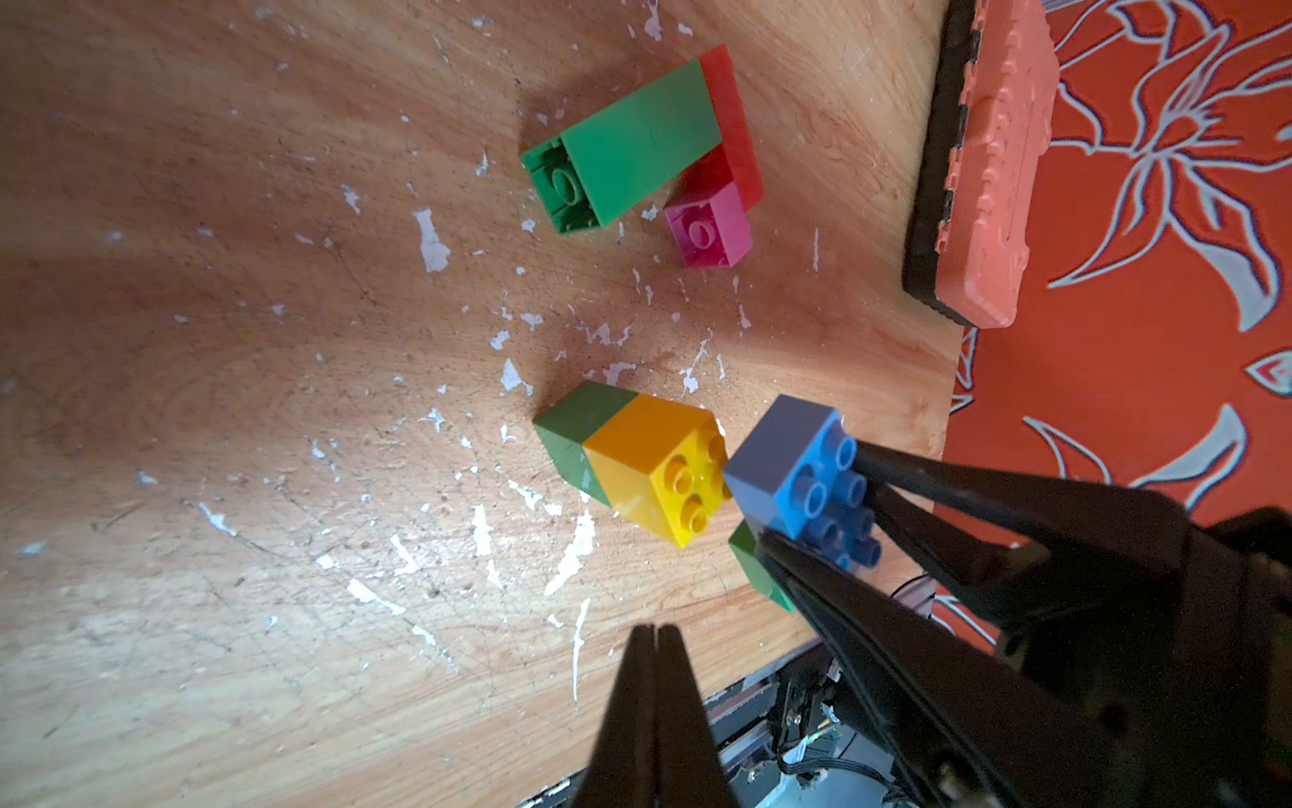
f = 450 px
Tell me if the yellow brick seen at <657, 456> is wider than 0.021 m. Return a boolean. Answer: true
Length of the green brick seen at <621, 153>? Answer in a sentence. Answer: It's 0.079 m long.
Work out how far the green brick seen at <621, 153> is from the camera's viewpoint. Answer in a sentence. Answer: The depth is 0.163 m.
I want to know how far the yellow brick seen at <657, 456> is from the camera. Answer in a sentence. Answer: The yellow brick seen at <657, 456> sits about 0.142 m away.
